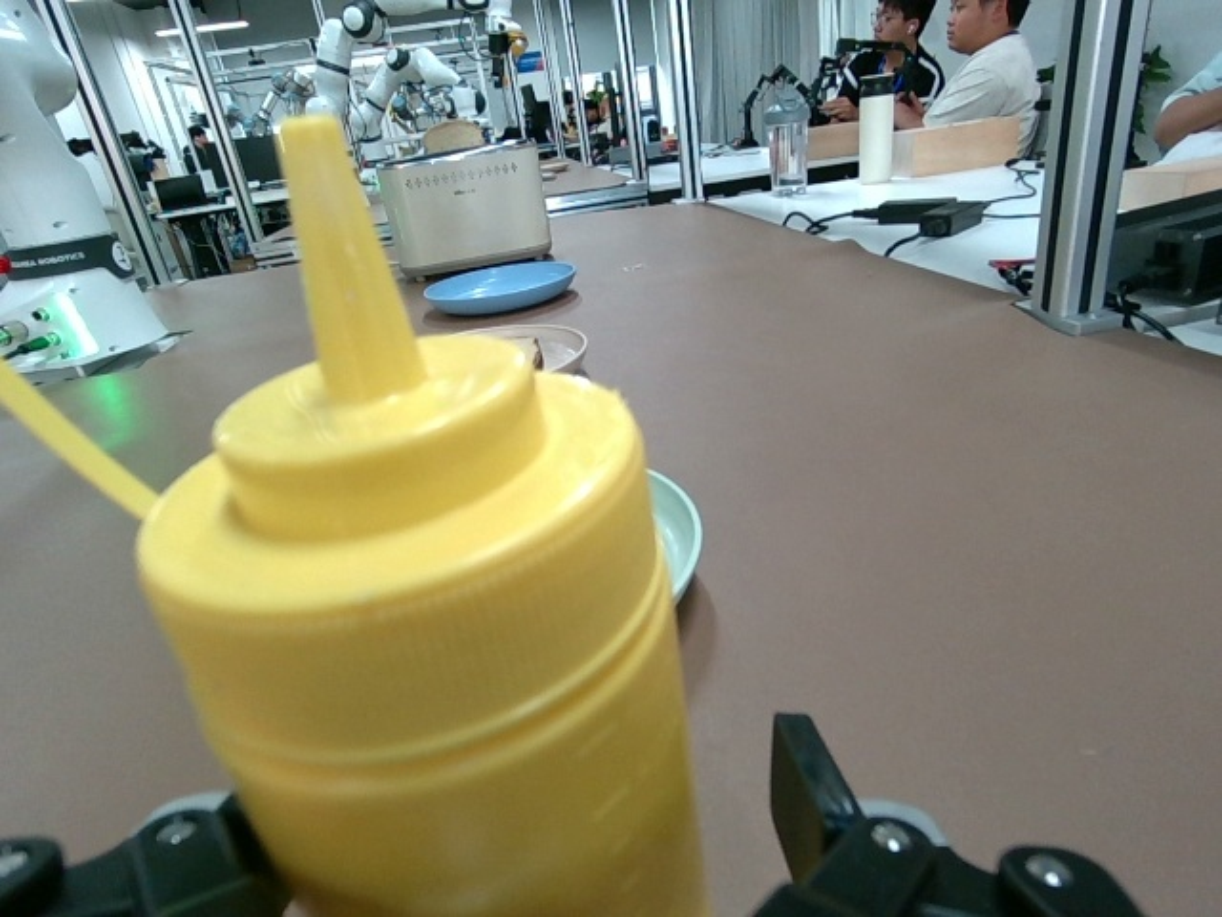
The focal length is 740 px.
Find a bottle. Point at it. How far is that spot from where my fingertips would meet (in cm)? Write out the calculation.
Where the fingertips would meet: pixel (566, 731), depth ~ 16.4 cm
Bottle: pixel (405, 581), depth ~ 7.4 cm
Forward = object depth - fingertip depth = 7.4 - 16.4 = -9.0 cm
Right of the fingertips ~ -1.0 cm
Down from the fingertips ~ -4.8 cm
Total distance = sqrt(forward**2 + right**2 + down**2) = sqrt((-9.0)**2 + (-1.0)**2 + (-4.8)**2) = 10.2 cm
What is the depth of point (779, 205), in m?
1.387
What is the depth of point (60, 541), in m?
0.473
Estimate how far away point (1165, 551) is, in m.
0.318
